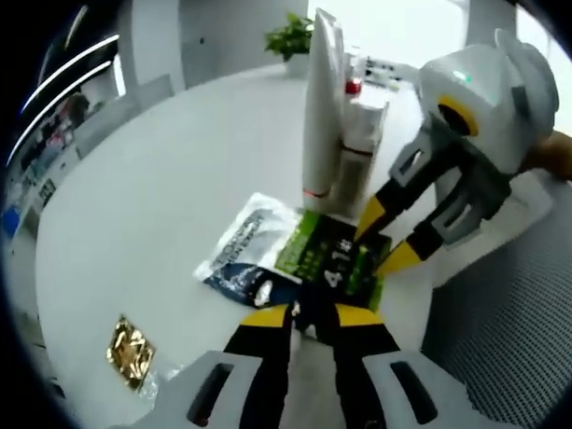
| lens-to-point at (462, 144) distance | 8.7 cm. |
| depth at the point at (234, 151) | 30.7 cm. |
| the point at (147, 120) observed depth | 55.6 cm. |
